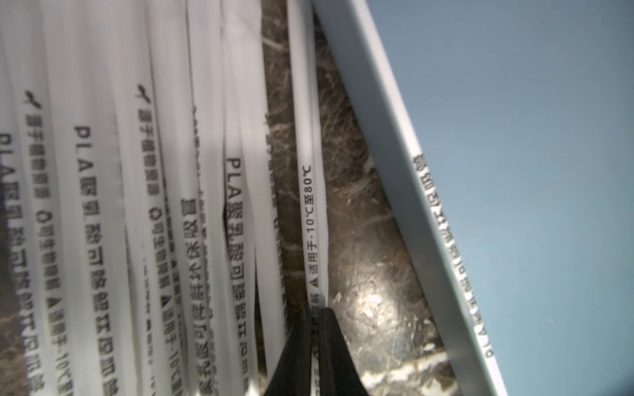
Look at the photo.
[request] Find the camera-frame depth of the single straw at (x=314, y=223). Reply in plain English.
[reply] Seen from the camera, the single straw at (x=314, y=223) lies at a depth of 9.0 cm.
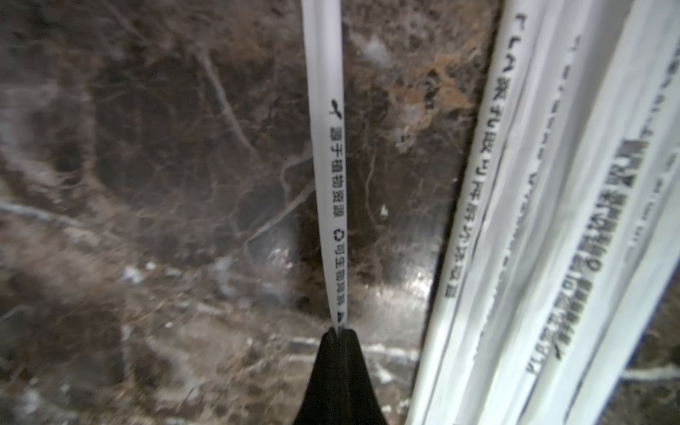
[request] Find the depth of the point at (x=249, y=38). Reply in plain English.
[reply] Seen from the camera, the point at (x=249, y=38) lies at a depth of 8.0 cm.
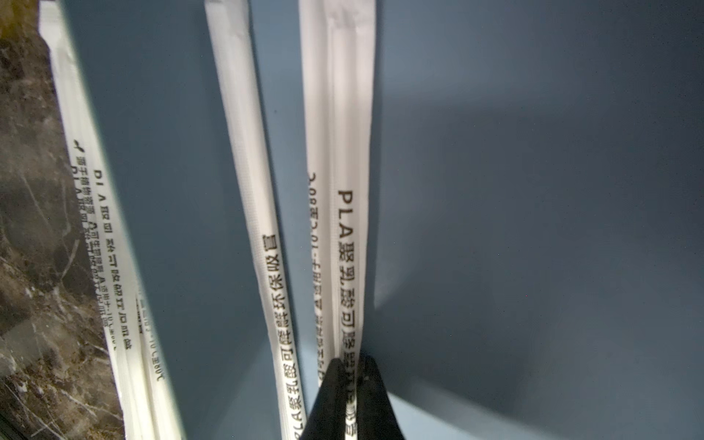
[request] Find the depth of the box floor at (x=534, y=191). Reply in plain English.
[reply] Seen from the camera, the box floor at (x=534, y=191) lies at a depth of 6.4 cm.
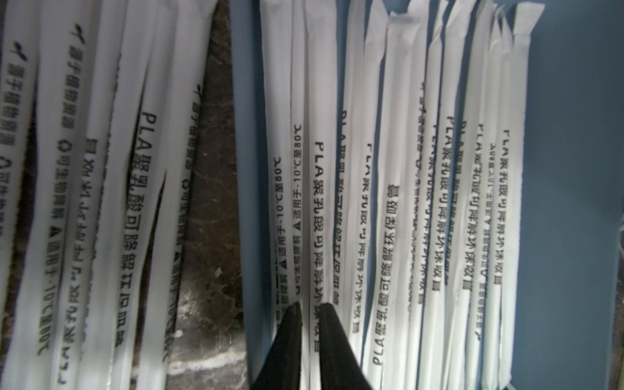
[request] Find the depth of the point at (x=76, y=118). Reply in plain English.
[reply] Seen from the camera, the point at (x=76, y=118) lies at a depth of 8.1 cm.
